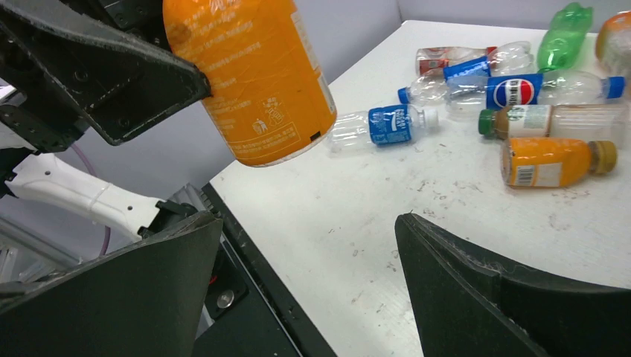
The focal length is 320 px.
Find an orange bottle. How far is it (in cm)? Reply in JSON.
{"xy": [544, 161], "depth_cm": 39.6}
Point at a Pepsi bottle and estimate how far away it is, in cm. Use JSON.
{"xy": [568, 85], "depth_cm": 47.0}
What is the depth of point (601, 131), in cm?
40.6
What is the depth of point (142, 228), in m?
0.452
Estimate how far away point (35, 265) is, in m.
0.711
